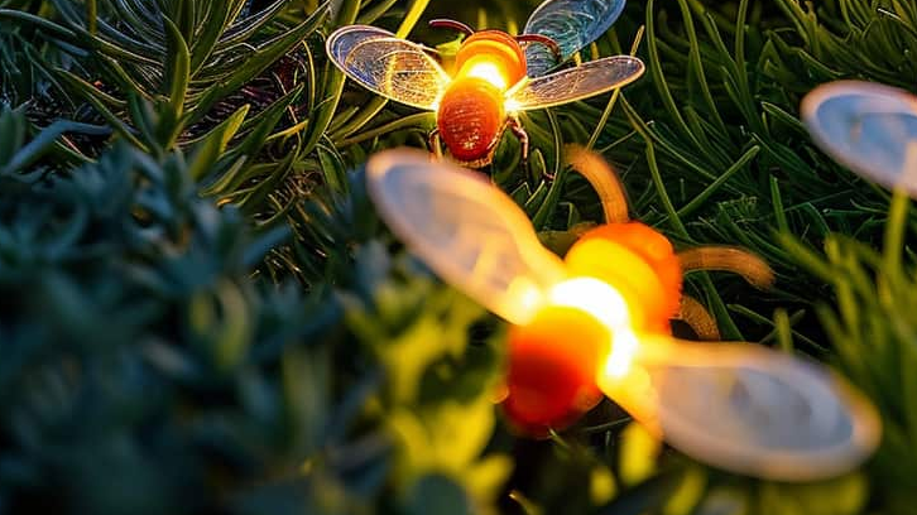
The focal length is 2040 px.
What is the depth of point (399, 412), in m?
0.313
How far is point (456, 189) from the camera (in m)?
0.317
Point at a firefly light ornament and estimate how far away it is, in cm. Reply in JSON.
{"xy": [620, 327], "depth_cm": 32.8}
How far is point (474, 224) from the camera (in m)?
0.321
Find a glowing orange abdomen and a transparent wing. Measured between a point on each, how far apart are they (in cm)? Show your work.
Glowing orange abdomen: pixel (580, 335), depth ≈ 32.0 cm
Transparent wing: pixel (749, 408), depth ≈ 30.0 cm
Gap across the image ≈ 2.6 cm
Depth gap = 32.0 - 30.0 = 2.0 cm
Total distance = √(gap across the image² + depth gap²) = √(2.6² + 2.0²) = 3.3 cm
